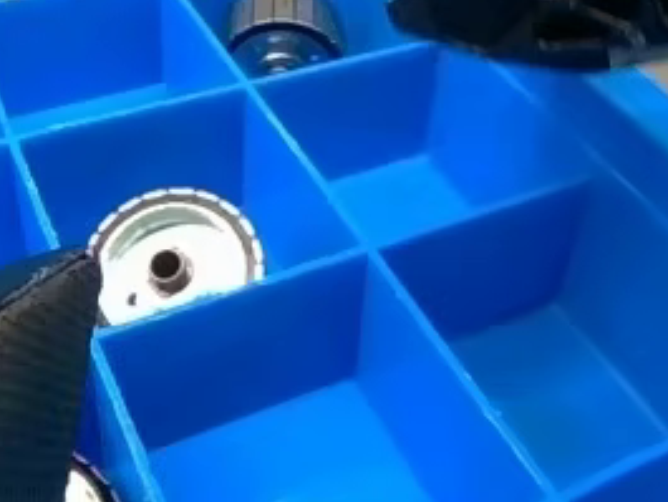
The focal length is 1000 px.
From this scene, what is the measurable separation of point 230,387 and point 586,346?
75 millimetres

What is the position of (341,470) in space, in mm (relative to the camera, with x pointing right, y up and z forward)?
(1, -40, 189)

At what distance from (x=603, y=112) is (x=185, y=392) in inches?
3.75

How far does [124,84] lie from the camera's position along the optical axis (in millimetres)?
262

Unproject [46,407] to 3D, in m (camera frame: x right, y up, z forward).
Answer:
(-0.025, -0.014, 0.089)

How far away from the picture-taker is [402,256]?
18.7 cm

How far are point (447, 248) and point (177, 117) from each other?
0.07 m

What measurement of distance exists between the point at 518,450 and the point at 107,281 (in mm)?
85

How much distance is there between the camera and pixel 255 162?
0.22 m

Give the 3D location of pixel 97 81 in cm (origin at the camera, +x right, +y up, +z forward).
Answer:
(-6.3, 4.5, 25.8)

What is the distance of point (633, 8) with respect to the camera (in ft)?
0.37

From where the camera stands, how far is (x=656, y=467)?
162mm

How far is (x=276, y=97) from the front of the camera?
0.741ft

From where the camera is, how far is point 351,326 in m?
0.19

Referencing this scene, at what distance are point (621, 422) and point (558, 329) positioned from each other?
0.96 inches

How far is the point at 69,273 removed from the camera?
9.7 cm

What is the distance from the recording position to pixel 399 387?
18.6 cm
